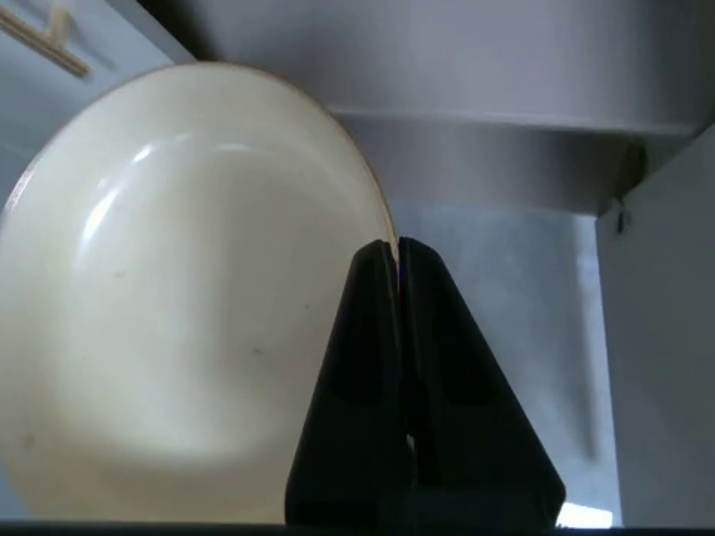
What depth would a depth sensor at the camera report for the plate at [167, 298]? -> 186 millimeters
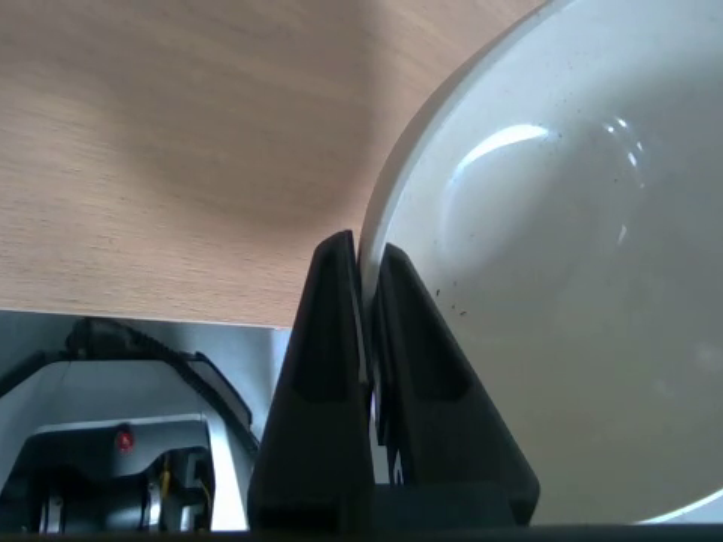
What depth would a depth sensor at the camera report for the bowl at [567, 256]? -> 170 millimeters
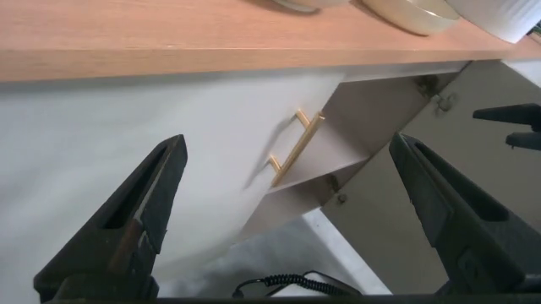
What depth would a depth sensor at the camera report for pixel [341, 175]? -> 874 millimeters
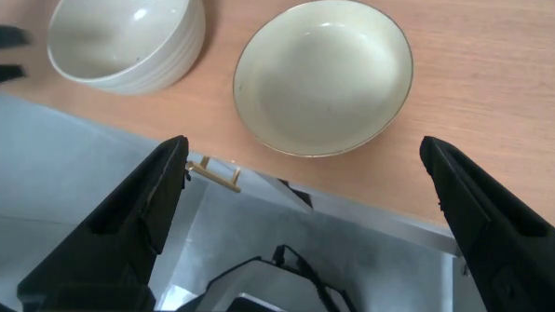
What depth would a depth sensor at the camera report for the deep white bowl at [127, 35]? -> 313 millimeters
